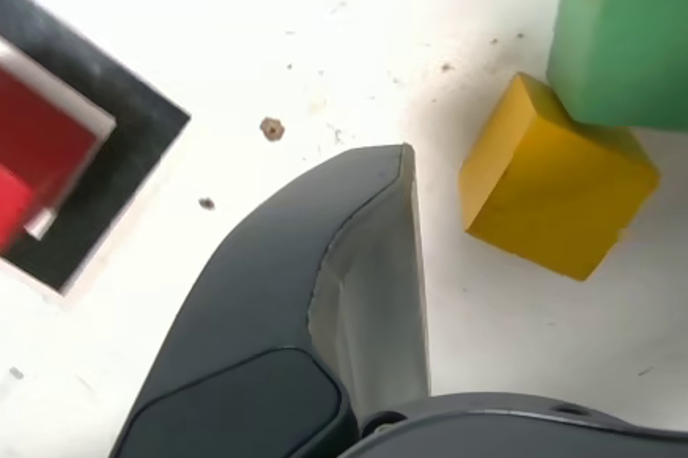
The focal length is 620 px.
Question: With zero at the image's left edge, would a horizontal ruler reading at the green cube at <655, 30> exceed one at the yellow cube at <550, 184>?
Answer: Yes

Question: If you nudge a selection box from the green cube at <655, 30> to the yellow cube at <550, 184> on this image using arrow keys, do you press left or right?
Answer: Left

